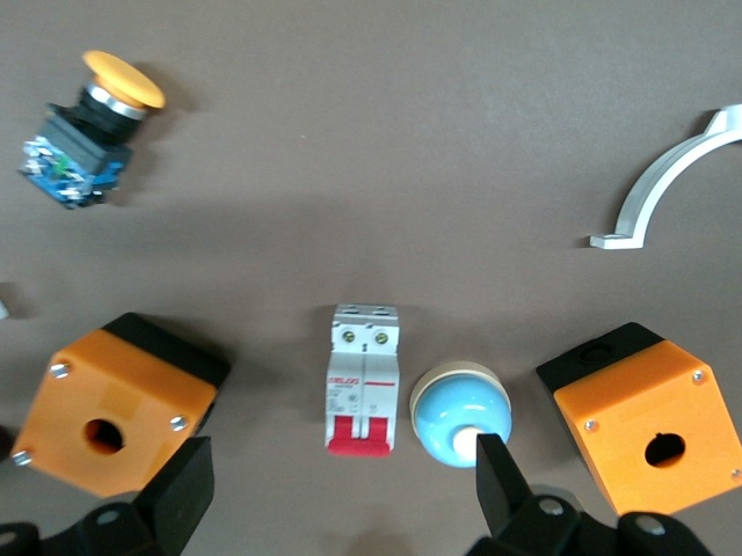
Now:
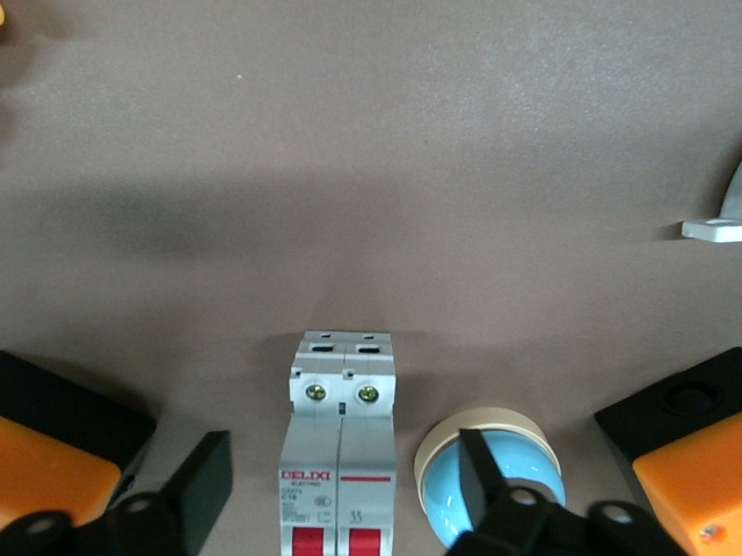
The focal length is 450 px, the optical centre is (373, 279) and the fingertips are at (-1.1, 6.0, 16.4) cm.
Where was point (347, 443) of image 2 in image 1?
[369, 365]
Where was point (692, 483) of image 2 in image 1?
[585, 400]
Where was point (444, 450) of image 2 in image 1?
[430, 387]
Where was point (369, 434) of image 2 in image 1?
[382, 362]
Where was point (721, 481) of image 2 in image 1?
[601, 397]
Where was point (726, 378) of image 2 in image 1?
[619, 340]
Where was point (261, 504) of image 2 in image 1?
[306, 429]
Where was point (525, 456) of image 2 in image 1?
[486, 393]
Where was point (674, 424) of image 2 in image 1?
[582, 369]
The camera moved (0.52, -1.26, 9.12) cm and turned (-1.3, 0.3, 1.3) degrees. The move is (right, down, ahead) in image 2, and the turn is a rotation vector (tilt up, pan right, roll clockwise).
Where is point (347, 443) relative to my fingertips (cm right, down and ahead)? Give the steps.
Match in image 1: (369, 365)
Lens distortion: small
Without the rotation = (369, 365) rotated by (1.3, -0.3, -1.3) degrees = (368, 355)
Disparity in y = 355 - 443 = -88 px
Pixels from centre = 355 - 279 = 76 px
Depth = (focal length * move down - pixels from centre * move ahead) / disparity = (450 * (-1.26) - 76 * 9.12) / (-88) = (-567 - 693.12) / (-88) = -1260.12 / (-88) = 14.3 cm
Right of the camera = (x - centre x) * depth / focal length = (347 - 373) * 14.3 / 450 = -0.8 cm
Down from the camera = (y - centre y) * depth / focal length = (443 - 279) * 14.3 / 450 = 5.2 cm
Offset = (right, down, depth) - fingertips = (-0.8, 5.2, 14.3) - (-1.1, 6.0, 16.4) = (0.3, -0.8, -2.1) cm
If I closed now, would that point be between the fingertips? yes
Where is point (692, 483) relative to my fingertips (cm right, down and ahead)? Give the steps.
Match in image 1: (585, 400)
Lens distortion: small
Without the rotation = (585, 400) rotated by (1.3, -0.3, -1.3) degrees = (583, 384)
Disparity in x = 583 - 692 = -109 px
Pixels from centre = 583 - 373 = 210 px
Depth = (focal length * move right - pixels from centre * move ahead) / disparity = (450 * 0.52 - 210 * 9.12) / (-109) = (234 - 1915.2) / (-109) = -1681.2 / (-109) = 15.4 cm
Right of the camera = (x - centre x) * depth / focal length = (692 - 373) * 15.4 / 450 = 10.9 cm
Down from the camera = (y - centre y) * depth / focal length = (483 - 279) * 15.4 / 450 = 7.0 cm
Offset = (right, down, depth) - fingertips = (10.9, 7.0, 15.4) - (-1.1, 6.0, 16.4) = (12.0, 1.0, -1.0) cm
If I closed now, would that point be between the fingertips? no
